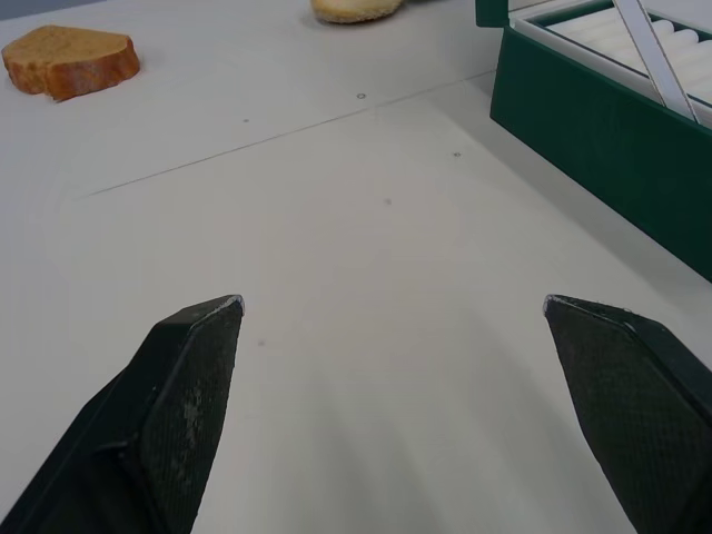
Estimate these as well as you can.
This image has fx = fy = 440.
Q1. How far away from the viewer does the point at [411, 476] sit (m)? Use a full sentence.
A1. The point at [411, 476] sits 0.148 m from the camera.

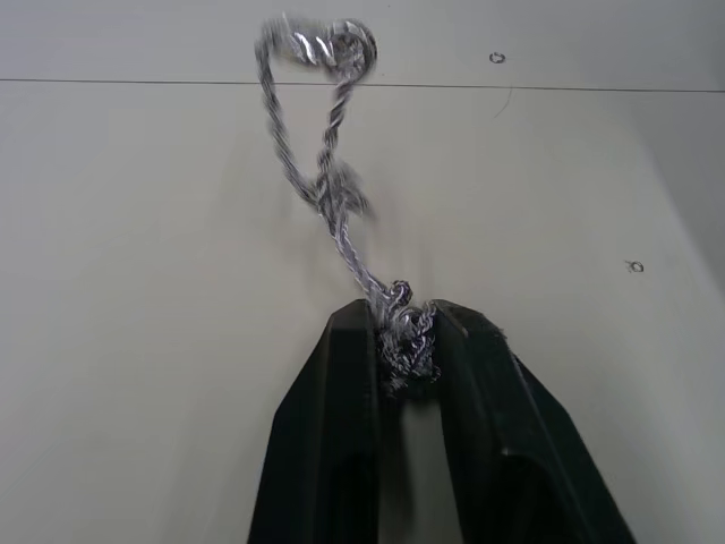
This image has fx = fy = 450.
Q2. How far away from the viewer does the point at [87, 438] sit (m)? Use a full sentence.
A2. The point at [87, 438] sits 0.086 m from the camera.

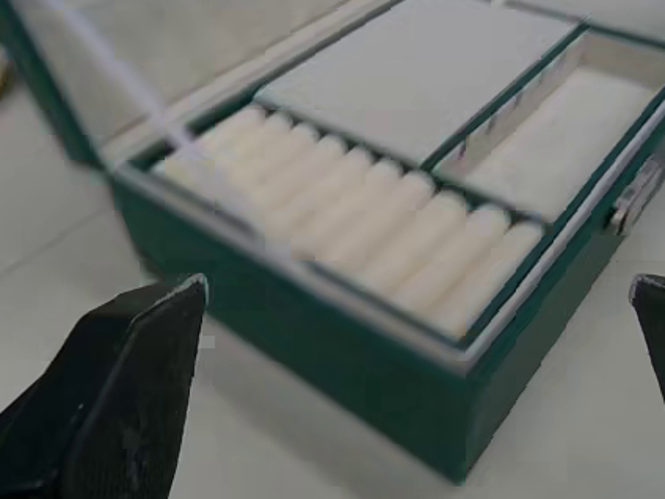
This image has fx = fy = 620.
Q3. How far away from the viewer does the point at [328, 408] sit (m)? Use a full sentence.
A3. The point at [328, 408] sits 0.229 m from the camera.

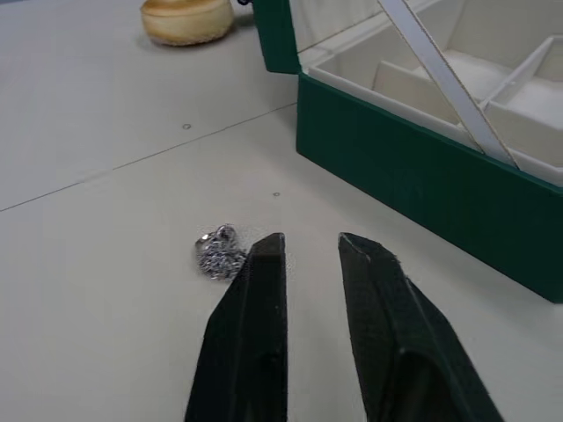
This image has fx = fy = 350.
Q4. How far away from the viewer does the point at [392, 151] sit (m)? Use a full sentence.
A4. The point at [392, 151] sits 0.179 m from the camera.

